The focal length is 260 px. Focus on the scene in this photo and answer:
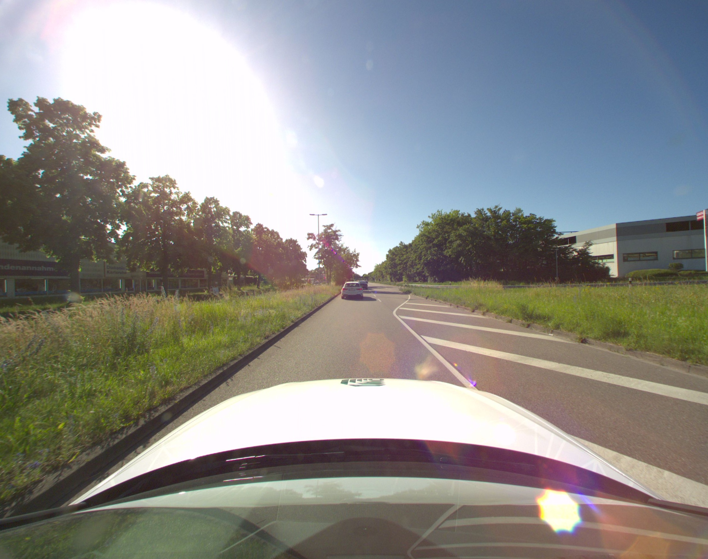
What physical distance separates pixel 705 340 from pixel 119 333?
10.3 meters

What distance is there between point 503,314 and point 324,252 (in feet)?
112

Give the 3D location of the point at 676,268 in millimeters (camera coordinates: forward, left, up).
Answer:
(33290, -39963, 1127)

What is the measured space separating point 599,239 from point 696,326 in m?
46.5

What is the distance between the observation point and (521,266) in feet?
128

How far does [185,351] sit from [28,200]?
2015 cm

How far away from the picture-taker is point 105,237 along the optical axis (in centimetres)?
2166

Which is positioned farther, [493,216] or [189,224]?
[493,216]

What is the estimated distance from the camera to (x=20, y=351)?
378 cm

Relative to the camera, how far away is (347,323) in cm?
949

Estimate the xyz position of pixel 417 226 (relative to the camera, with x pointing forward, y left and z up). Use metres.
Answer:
(68.78, -15.29, 13.08)

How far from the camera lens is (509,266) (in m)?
40.0

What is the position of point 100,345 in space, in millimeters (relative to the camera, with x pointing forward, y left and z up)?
(4026, 3923, -1019)

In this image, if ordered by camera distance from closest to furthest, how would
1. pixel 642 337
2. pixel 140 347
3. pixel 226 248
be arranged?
pixel 140 347 → pixel 642 337 → pixel 226 248

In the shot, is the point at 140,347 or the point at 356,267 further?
the point at 356,267

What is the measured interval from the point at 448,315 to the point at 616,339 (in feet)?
19.0

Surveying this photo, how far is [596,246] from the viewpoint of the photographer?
41106mm

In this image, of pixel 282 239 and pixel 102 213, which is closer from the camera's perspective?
pixel 102 213

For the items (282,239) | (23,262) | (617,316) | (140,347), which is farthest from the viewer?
(282,239)

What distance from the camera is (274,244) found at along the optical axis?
2491 inches

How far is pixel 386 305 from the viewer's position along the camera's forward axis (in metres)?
16.2

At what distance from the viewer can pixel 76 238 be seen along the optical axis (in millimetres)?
22438

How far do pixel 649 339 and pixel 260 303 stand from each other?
12.0 m
